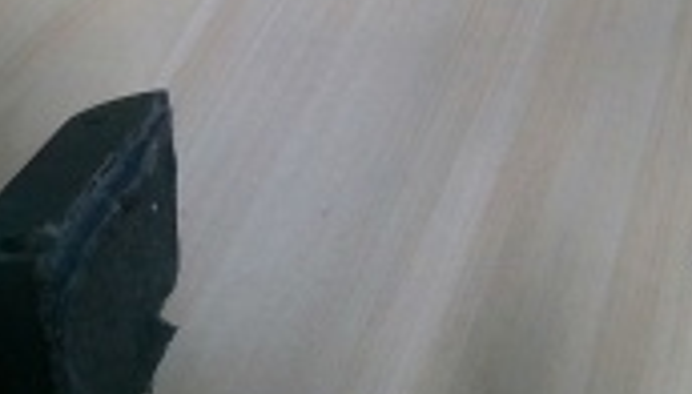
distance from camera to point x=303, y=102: 8.7 inches
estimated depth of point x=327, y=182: 8.2 inches
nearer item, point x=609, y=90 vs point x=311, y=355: point x=311, y=355
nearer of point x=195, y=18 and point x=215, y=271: point x=215, y=271
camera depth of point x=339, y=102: 8.7 inches
